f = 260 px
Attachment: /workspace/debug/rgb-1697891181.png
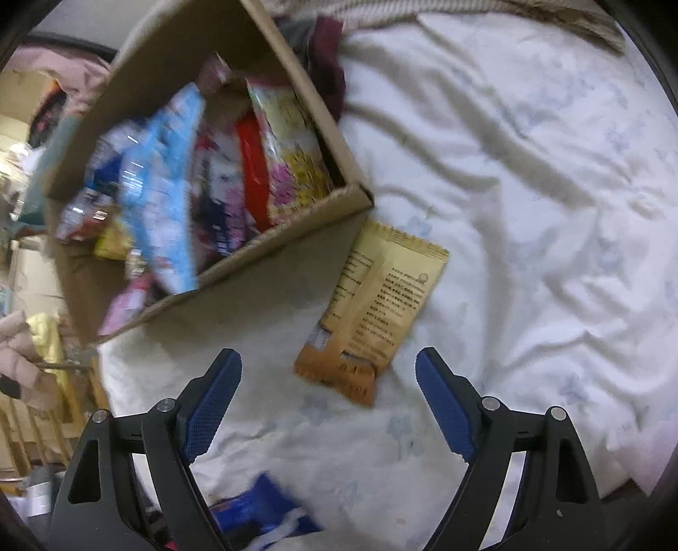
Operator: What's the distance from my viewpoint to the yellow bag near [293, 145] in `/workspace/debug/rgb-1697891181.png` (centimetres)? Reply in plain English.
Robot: I'd say 11.9cm.
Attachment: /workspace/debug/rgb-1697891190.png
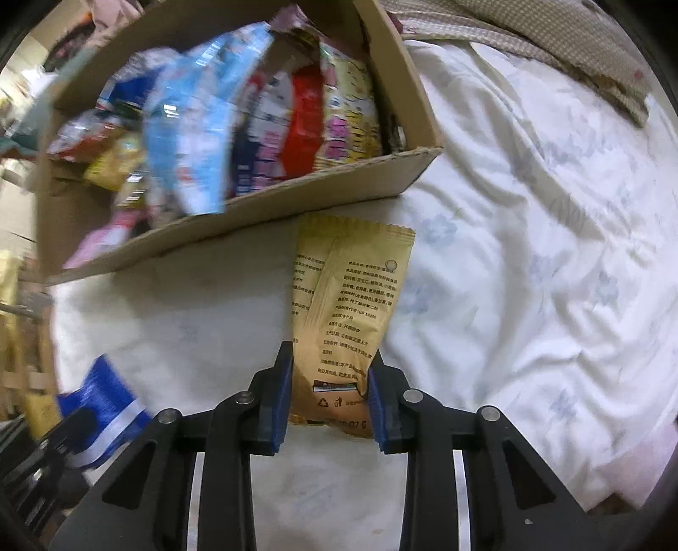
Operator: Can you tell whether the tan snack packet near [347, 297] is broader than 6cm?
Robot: nope
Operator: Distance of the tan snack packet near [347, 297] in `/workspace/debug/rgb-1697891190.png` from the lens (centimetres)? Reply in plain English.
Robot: Estimated at 11.0cm.
